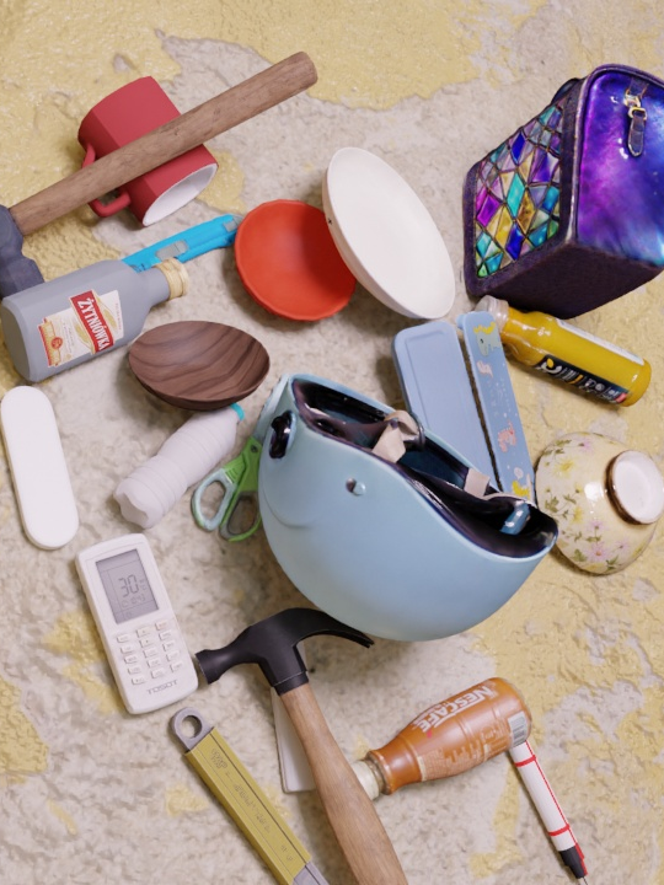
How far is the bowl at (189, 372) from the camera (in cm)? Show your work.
Edges: (127, 364), (269, 364)
Real size across the line of sight ≈ 12.0 cm
Size in pixels = 269 − 127 = 142 px
Focal length ≈ 1130 px
Depth = focal length × real size ÷ size in pixels = 1130 × 12.0 ÷ 142 = 95.5 cm
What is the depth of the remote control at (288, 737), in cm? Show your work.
Edges: (273, 692), (300, 793)
Real size across the line of sight ≈ 8.6 cm
Size in pixels = √((300 − 273)² + (793 − 692)²) = 105 px
Depth = focal length × real size ÷ size in pixels = 1130 × 8.6 ÷ 105 = 92.6 cm
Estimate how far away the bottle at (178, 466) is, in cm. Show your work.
Edges: (123, 517), (242, 408)
Real size across the line of sight ≈ 13.4 cm
Size in pixels = √((242 − 123)² + (517 − 408)²) = 161 px
Depth = focal length × real size ÷ size in pixels = 1130 × 13.4 ÷ 161 = 94.0 cm
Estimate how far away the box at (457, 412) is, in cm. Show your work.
Edges: (484, 311), (532, 503)
Real size across the line of sight ≈ 18.2 cm
Size in pixels = √((532 − 484)² + (503 − 311)²) = 198 px
Depth = focal length × real size ÷ size in pixels = 1130 × 18.2 ÷ 198 = 103.9 cm
